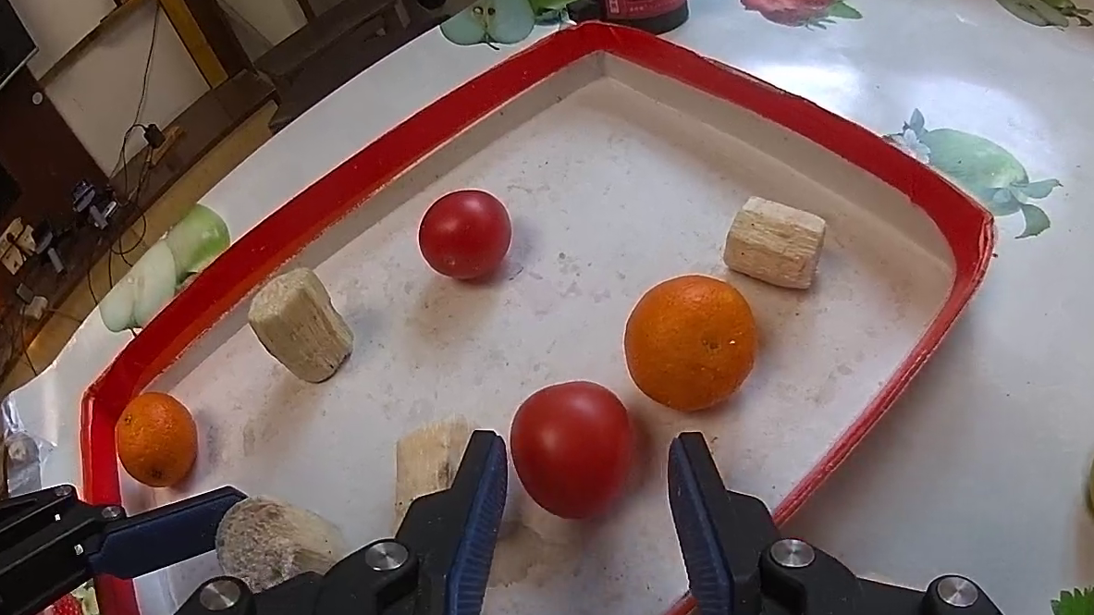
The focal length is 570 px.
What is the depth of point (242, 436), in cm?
18.2
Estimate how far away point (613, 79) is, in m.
0.26
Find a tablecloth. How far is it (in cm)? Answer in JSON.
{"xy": [891, 80], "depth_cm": 23.0}
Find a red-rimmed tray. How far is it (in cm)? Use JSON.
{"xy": [951, 312], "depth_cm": 12.9}
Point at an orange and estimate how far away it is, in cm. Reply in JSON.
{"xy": [690, 341], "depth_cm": 13.8}
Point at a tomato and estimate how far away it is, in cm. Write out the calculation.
Position in the image: (572, 449)
Edges: (571, 381), (571, 518)
Size in pixels = 518 - 381 = 137 px
True size ≈ 3.4 cm
Depth = focal length · true size / size in pixels = 570 · 3.4 / 137 = 14.1 cm
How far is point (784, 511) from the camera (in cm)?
11.0
